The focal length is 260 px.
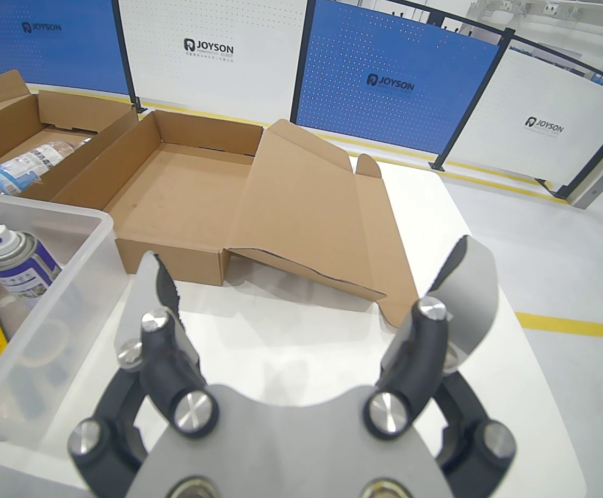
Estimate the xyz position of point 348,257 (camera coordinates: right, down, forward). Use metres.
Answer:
(0.066, 0.012, 0.357)

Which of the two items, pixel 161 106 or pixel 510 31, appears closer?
pixel 510 31

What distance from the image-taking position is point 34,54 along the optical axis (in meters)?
1.985

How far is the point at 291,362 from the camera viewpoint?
10.84 inches

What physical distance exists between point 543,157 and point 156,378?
3.463m

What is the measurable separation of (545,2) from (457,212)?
3.578 meters

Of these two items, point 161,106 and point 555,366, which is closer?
point 555,366

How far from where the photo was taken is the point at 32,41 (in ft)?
6.240

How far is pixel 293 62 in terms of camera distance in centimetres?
201.1

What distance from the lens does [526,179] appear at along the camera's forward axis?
2692 millimetres

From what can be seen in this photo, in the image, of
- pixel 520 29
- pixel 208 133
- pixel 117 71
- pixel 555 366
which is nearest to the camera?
pixel 208 133

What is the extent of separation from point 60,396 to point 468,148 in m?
3.073

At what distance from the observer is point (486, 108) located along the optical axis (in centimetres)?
212.9

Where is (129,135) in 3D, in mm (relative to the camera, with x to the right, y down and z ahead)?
(-286, -188, 401)

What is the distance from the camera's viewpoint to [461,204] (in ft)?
6.886

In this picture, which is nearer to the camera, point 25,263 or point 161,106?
point 25,263

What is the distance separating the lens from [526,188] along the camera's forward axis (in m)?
2.558

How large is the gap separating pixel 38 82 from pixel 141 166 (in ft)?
10.658

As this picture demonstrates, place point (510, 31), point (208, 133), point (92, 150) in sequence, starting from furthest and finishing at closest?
point (510, 31) > point (208, 133) > point (92, 150)

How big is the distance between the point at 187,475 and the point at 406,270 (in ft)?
1.256

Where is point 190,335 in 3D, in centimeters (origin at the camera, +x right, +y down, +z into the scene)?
(-12.0, 9.3, 27.3)

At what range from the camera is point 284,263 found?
27.4 cm

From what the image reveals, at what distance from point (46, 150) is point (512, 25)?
3.887m
